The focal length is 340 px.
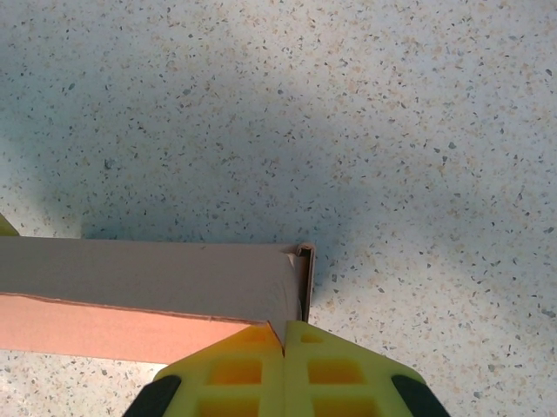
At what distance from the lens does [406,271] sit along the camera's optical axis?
0.201 m

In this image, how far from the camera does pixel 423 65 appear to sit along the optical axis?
20.7cm

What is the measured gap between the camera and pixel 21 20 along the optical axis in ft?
0.809

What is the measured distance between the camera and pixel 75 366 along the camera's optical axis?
22.2 centimetres

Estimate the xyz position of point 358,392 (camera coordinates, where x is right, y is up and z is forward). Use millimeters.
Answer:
(14, -31, 58)

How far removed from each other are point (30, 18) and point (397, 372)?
0.322m

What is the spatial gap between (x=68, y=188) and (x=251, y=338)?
0.696ft

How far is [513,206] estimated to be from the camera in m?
0.195

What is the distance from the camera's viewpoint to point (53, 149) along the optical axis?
236 mm

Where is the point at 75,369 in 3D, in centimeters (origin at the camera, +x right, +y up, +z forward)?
(-13.4, -10.4, 22.2)

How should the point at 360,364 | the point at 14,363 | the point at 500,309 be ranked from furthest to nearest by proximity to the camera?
the point at 14,363 → the point at 500,309 → the point at 360,364

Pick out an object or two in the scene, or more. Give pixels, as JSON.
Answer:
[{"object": "box", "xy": [149, 300]}]

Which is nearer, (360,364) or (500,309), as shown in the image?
(360,364)

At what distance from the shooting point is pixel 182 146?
0.224 m

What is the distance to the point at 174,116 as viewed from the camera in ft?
0.742

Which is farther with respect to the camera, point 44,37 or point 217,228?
point 44,37

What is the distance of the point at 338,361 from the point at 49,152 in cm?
25.1

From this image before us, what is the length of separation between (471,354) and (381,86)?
0.167m
